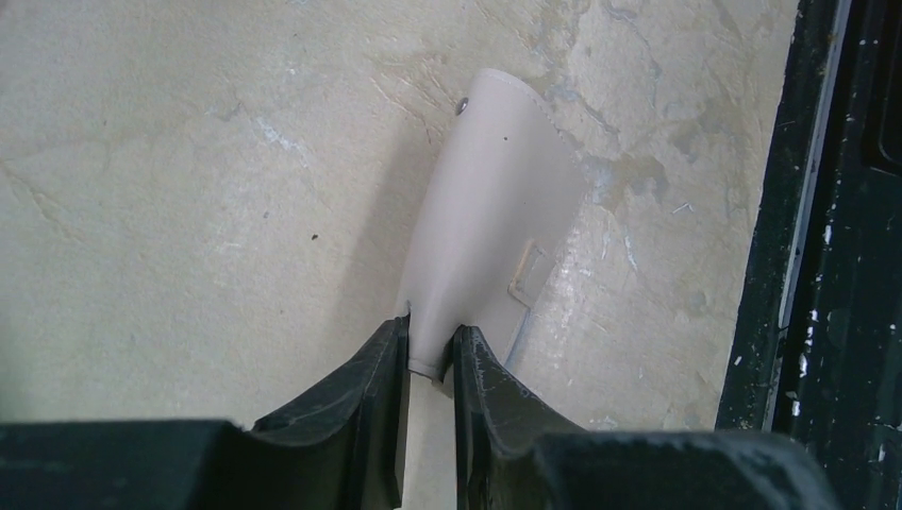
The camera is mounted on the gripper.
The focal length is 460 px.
1. Quick question, how long is the beige cover? No need to be exact.
4 inches.
2. Please tell me the depth of the beige cover as seen from the camera. No need to be exact.
6 inches.
